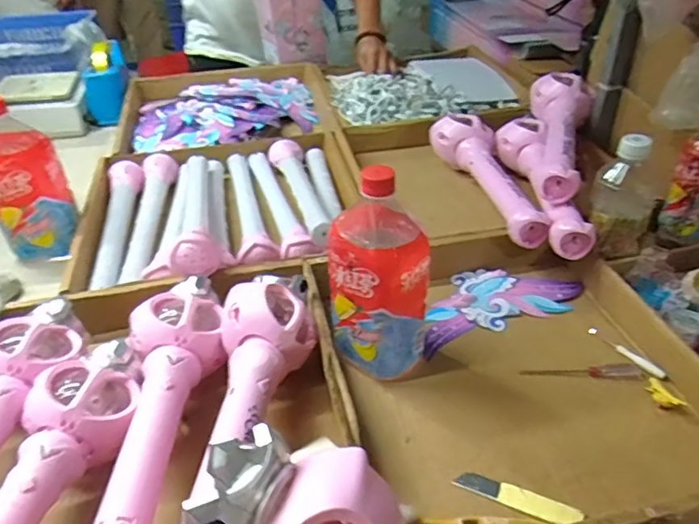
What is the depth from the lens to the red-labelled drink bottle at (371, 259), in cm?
53.7
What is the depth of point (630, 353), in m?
0.591
